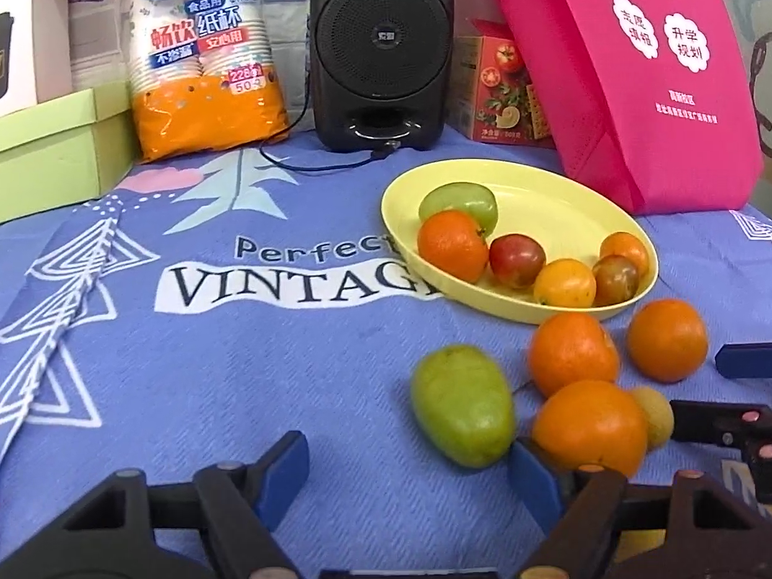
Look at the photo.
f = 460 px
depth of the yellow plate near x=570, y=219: 33.3cm
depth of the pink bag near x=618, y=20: 32.9cm
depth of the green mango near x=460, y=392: 15.4cm
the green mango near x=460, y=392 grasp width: 3.4cm
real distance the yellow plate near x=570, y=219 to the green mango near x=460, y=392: 23.5cm
